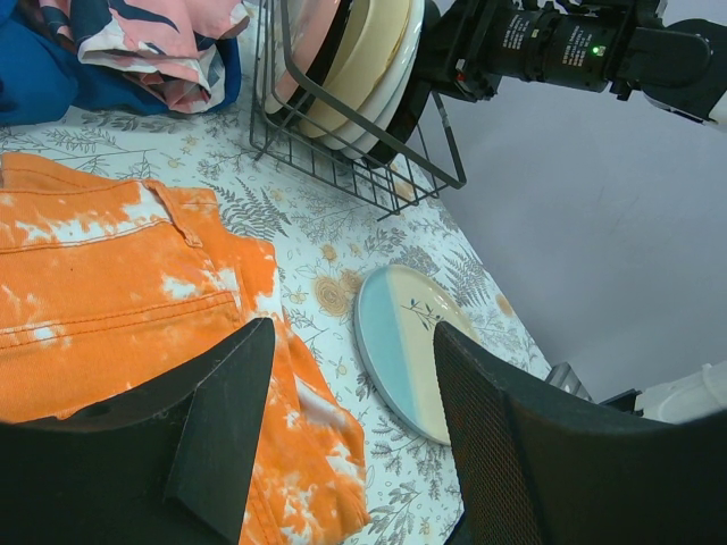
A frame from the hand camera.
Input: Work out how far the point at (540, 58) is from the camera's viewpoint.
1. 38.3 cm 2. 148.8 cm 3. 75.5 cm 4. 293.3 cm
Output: 1. 38.3 cm
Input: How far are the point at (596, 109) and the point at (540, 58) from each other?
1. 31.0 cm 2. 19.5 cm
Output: 1. 31.0 cm
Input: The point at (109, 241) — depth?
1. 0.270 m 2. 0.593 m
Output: 1. 0.270 m
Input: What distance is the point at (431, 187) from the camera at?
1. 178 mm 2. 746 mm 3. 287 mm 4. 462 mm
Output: 2. 746 mm
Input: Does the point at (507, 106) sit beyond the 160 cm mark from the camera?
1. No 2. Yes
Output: 1. No
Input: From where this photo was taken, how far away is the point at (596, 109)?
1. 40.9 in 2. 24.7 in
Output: 2. 24.7 in
